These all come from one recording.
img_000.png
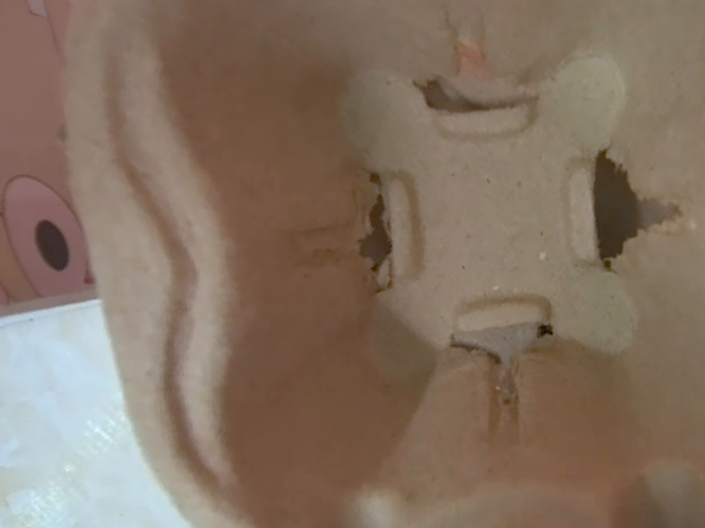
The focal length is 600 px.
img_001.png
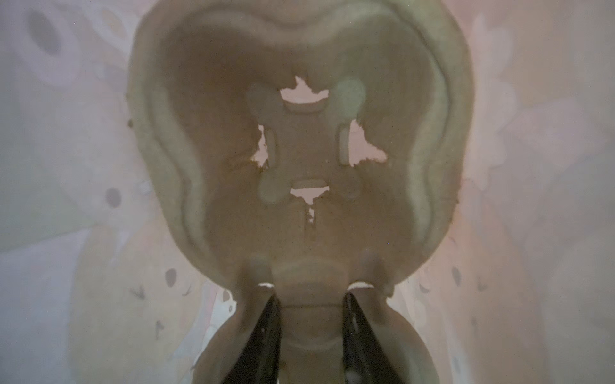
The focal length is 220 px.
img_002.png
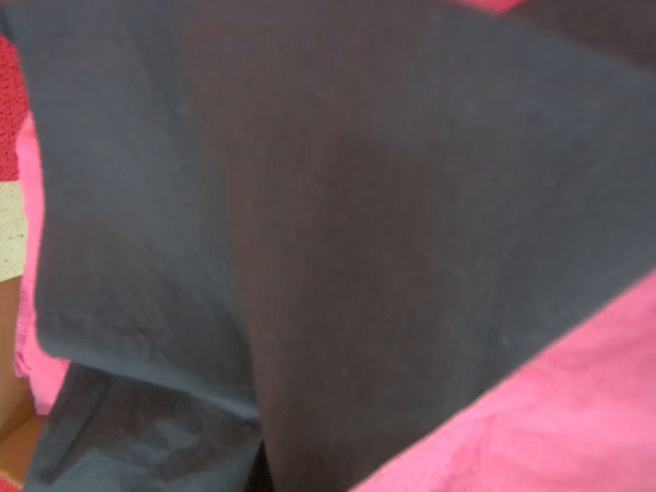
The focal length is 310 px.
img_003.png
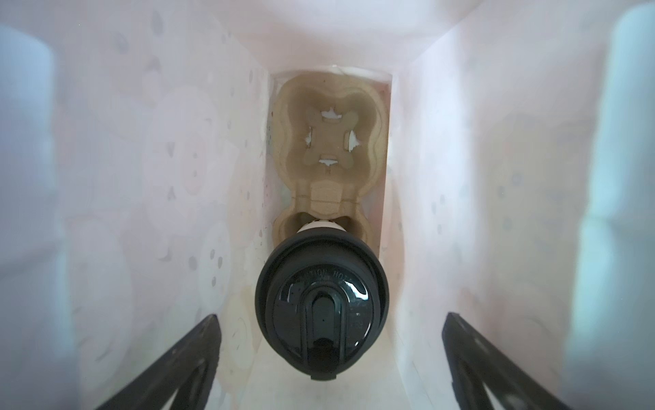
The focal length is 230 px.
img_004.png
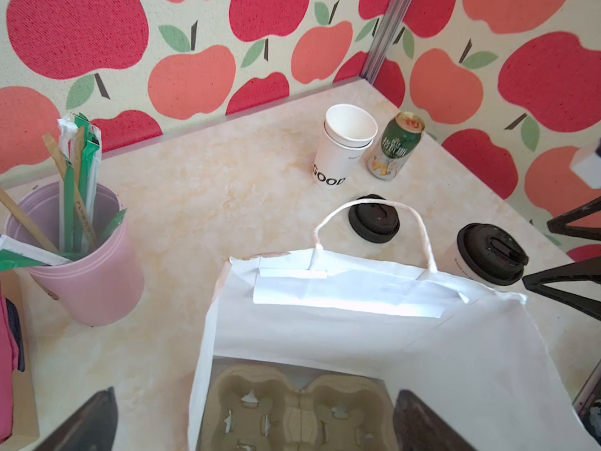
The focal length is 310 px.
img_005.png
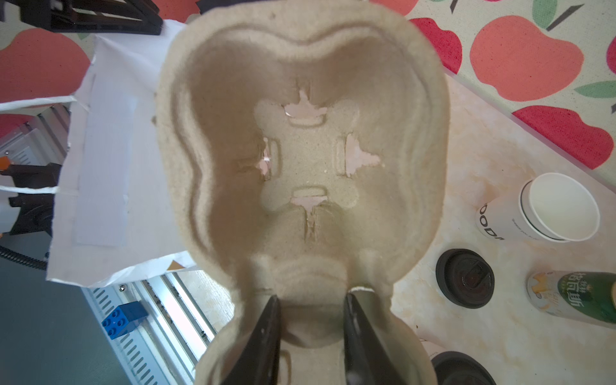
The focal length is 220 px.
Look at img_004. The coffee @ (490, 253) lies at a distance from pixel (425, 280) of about 283 millimetres.
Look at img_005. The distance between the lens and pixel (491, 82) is 498 millimetres.
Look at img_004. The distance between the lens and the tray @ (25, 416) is 282 millimetres.
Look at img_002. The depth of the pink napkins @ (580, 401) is 85 millimetres.
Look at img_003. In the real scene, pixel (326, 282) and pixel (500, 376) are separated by 86 millimetres, point to point.
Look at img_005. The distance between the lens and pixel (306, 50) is 69 millimetres.
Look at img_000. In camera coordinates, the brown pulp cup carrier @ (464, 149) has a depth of 119 millimetres.
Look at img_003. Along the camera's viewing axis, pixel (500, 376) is 64 millimetres out.
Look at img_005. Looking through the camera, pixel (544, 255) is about 391 millimetres away.
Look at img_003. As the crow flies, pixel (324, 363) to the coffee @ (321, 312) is 31 millimetres.
